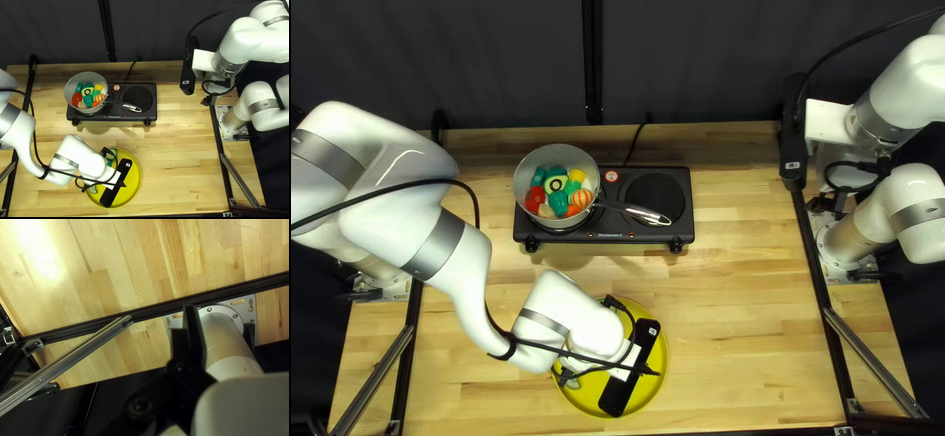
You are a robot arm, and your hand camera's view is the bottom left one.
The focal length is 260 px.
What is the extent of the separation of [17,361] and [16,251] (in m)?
0.197

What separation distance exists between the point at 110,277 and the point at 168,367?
406 mm

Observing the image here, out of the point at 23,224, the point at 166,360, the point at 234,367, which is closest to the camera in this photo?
the point at 234,367

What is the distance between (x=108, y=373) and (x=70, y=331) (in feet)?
0.452

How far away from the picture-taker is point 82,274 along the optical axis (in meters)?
0.484

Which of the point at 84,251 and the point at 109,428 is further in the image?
the point at 84,251

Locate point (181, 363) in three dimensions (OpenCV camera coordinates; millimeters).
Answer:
(15, 14, 104)

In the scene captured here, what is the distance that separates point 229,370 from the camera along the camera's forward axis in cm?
35.4

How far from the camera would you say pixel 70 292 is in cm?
50.3

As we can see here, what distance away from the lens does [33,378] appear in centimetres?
39.3

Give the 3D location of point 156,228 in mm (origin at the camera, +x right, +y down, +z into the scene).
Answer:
(20, -169, 439)

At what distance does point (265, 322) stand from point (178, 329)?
0.455 meters

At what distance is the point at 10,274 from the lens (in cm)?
48.6

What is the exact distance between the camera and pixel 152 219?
1.419ft

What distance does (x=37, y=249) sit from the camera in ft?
1.520

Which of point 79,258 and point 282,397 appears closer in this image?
point 282,397

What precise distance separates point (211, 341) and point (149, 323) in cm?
15.4

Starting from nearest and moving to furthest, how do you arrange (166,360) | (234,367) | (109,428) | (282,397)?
1. (282,397)
2. (109,428)
3. (234,367)
4. (166,360)

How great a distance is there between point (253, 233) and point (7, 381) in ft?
1.598

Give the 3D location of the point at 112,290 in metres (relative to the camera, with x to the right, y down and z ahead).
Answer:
(-0.060, -0.070, 0.499)

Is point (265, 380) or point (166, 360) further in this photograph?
point (166, 360)

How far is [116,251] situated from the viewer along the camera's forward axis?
18.15 inches

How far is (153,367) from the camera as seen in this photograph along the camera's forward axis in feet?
1.946
